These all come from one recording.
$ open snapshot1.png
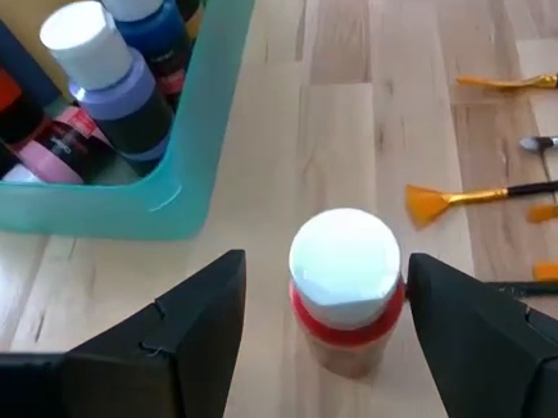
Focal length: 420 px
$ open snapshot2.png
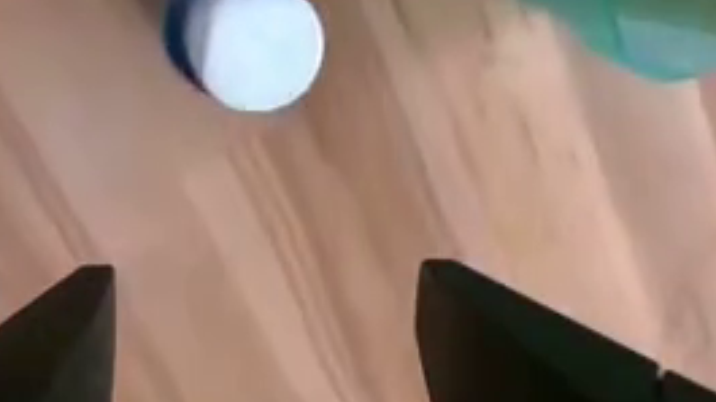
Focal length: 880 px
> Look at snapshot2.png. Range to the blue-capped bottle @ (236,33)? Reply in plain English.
The z-distance from the camera to the blue-capped bottle @ (236,33) is 0.173 meters.
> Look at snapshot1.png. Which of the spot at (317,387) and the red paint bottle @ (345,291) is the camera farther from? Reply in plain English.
Measured from the camera, the farther of the spot at (317,387) and the red paint bottle @ (345,291) is the spot at (317,387).
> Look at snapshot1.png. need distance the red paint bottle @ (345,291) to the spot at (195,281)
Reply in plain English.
The distance separating the red paint bottle @ (345,291) and the spot at (195,281) is roughly 0.033 meters.
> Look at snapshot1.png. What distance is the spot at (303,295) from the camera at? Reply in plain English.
By my estimate, the spot at (303,295) is 0.097 meters from the camera.
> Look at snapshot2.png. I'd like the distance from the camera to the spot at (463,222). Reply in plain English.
The depth of the spot at (463,222) is 0.327 meters.
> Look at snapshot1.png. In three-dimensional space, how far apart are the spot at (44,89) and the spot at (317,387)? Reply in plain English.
The actual distance between the spot at (44,89) and the spot at (317,387) is close to 0.248 meters.
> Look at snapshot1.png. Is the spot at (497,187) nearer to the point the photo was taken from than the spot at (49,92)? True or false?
True
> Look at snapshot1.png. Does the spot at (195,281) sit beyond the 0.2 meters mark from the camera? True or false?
False
